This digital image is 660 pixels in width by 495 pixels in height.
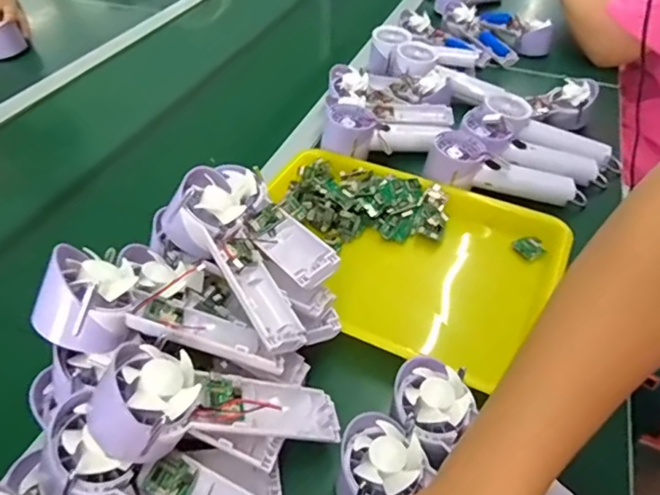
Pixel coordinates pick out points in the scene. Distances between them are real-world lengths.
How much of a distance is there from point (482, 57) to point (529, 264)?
451mm

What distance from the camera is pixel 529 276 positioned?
0.567 m

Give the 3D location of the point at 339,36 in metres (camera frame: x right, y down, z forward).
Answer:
(0.034, -0.756, 1.906)

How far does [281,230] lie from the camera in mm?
484

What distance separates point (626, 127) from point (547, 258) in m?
0.564

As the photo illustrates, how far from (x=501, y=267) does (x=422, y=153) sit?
0.620 feet

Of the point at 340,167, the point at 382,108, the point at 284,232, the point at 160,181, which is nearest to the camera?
the point at 284,232

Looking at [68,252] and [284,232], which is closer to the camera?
[68,252]

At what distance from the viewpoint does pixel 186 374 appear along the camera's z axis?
341 millimetres

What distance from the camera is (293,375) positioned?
1.377 ft

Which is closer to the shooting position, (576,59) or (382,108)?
(382,108)

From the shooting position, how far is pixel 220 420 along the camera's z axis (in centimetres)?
35.5

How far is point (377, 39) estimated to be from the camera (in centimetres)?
83.3

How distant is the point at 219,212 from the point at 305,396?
167 millimetres

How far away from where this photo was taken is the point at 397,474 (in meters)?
0.353

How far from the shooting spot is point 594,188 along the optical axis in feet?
2.148

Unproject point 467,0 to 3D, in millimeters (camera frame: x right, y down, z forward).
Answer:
(264, -473, 1018)

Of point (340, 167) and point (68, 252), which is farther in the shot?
point (340, 167)

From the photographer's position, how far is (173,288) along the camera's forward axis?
42.0cm

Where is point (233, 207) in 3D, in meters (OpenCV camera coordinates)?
(-0.083, -0.034, 0.456)

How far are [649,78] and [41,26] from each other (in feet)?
4.023

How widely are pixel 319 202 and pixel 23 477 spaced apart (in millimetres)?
363

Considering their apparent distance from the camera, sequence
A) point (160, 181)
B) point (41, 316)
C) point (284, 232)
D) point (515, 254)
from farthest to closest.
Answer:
point (160, 181)
point (515, 254)
point (284, 232)
point (41, 316)
